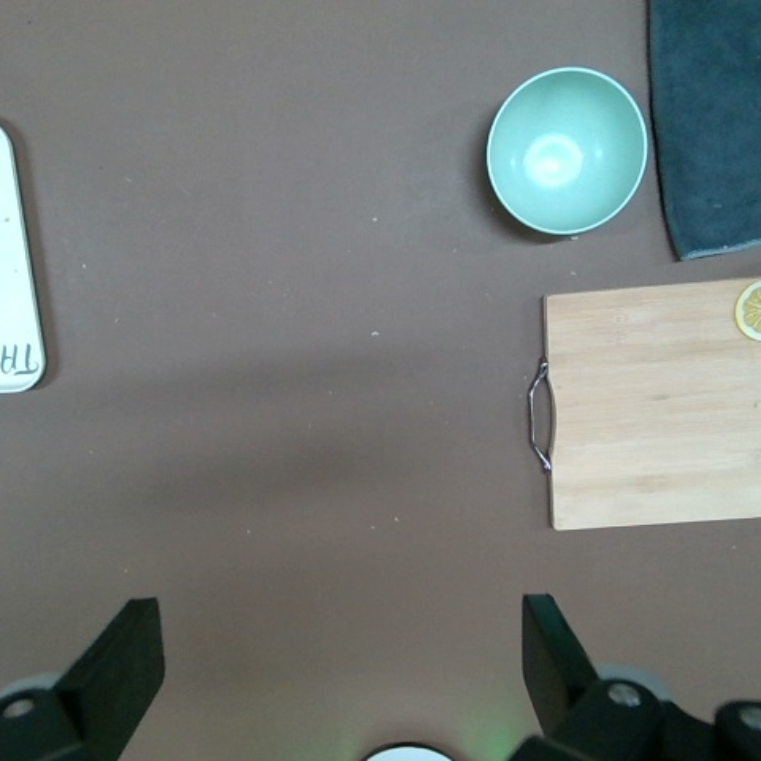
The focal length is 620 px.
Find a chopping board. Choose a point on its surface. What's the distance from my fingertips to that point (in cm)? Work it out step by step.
Where the fingertips would meet: at (343, 606), depth ~ 16.4 cm
Chopping board: at (682, 411), depth ~ 59.1 cm
Forward = object depth - fingertip depth = 59.1 - 16.4 = 42.7 cm
Right of the fingertips ~ 30.0 cm
Down from the fingertips ~ -3.2 cm
Straight-line distance = sqrt(forward**2 + right**2 + down**2) = sqrt(42.7**2 + 30.0**2 + (-3.2)**2) = 52.3 cm
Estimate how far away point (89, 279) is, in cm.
59.7
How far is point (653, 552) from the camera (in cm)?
62.8
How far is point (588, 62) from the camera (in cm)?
54.3
